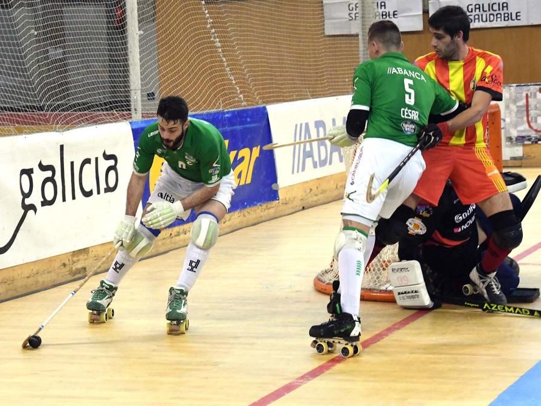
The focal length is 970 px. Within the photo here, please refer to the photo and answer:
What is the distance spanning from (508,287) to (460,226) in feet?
1.86

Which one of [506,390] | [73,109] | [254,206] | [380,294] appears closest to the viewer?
[506,390]

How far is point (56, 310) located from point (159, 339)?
693 millimetres

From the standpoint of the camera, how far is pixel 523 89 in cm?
1430

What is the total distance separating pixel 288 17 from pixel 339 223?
5988 mm

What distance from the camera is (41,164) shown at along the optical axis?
7759mm

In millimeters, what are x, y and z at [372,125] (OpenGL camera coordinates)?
(610, 468, -5813)

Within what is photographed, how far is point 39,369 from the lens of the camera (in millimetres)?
5471

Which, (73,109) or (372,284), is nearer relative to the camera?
(372,284)

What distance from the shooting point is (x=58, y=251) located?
26.1 feet

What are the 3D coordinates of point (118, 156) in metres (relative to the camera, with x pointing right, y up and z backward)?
(-1.36, 0.41, -8.66)

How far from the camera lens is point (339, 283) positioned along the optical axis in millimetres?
5883

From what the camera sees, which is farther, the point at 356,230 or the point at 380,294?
the point at 380,294

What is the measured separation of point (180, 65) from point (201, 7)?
4.75ft

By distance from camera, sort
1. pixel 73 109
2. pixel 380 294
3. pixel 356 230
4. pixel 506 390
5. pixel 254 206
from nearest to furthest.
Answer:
1. pixel 506 390
2. pixel 356 230
3. pixel 380 294
4. pixel 254 206
5. pixel 73 109

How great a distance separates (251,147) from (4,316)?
4286mm

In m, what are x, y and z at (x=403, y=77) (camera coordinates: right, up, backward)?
(0.79, 0.74, -5.72)

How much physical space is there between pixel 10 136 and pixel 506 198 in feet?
12.7

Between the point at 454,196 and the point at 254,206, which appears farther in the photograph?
the point at 254,206

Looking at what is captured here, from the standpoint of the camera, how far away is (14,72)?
15.1 metres

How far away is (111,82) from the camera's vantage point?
12380 mm

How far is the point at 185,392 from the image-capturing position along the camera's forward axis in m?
4.92

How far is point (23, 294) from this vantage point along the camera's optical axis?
767 centimetres
